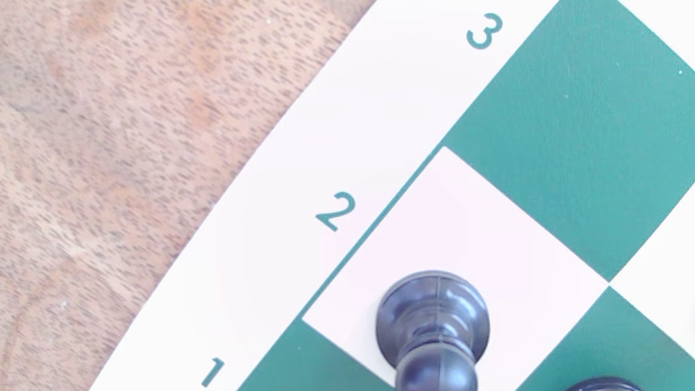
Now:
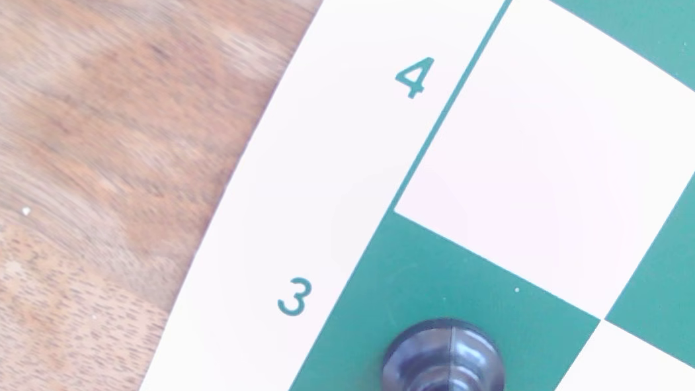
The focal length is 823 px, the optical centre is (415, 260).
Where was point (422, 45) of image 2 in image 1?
out of view
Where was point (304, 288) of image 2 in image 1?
[494, 25]
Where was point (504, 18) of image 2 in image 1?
out of view
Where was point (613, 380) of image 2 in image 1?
out of view
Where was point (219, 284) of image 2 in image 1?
[413, 4]
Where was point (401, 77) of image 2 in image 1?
out of view
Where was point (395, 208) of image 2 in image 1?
out of view
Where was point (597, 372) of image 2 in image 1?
out of view
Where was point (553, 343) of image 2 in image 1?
out of view
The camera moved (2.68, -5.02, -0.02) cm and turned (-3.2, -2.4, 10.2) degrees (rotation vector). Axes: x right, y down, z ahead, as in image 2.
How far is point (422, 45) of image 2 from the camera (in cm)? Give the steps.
Same point in image 1: out of view, so can't triangulate
Depth by eye ≈ 11.1 cm
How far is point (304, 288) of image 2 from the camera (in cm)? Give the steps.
Same point in image 1: (494, 25)
Lens distortion: too large to triangulate
Depth by eye ≈ 12.2 cm
